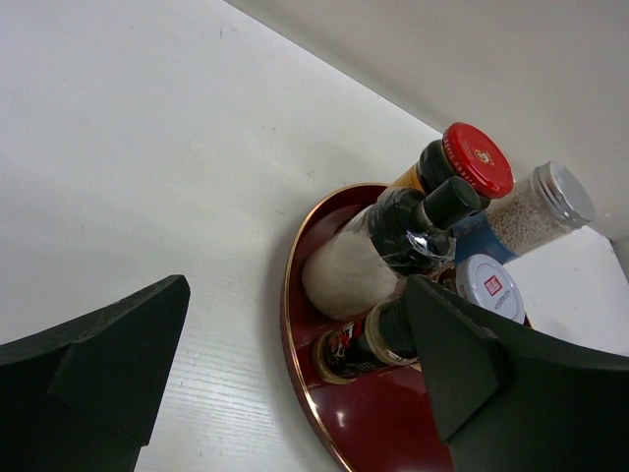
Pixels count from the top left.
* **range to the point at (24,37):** 0.292m
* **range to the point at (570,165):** 0.654m
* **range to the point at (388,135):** 0.501m
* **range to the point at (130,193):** 0.276m
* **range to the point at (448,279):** 0.286m
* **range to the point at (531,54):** 0.507m
